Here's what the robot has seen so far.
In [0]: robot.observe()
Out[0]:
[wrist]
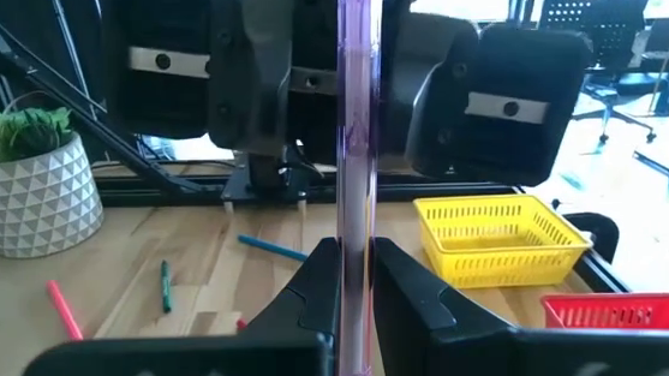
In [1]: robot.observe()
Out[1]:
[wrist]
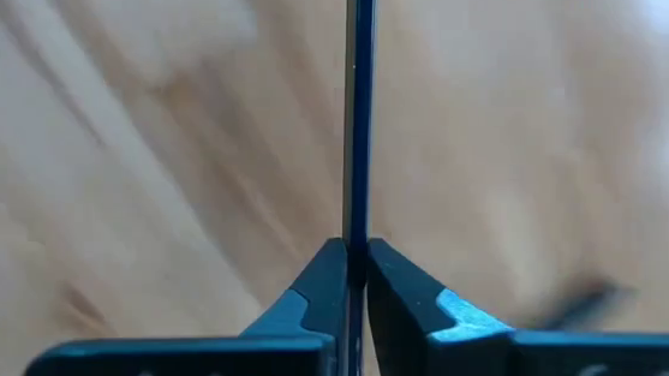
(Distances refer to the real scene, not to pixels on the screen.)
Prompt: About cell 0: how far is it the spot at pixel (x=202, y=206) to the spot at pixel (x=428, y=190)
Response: about 13.3 in

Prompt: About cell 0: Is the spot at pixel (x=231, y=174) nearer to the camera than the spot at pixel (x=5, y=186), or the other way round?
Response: the spot at pixel (x=5, y=186)

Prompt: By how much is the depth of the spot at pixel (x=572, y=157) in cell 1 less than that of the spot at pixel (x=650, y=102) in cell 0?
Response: 119.2 in

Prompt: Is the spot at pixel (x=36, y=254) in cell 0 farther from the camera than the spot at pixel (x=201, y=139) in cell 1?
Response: yes

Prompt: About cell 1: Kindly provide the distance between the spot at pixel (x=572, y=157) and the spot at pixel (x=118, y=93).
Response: about 6.1 in

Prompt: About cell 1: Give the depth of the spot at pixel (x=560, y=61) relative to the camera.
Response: about 5.3 in

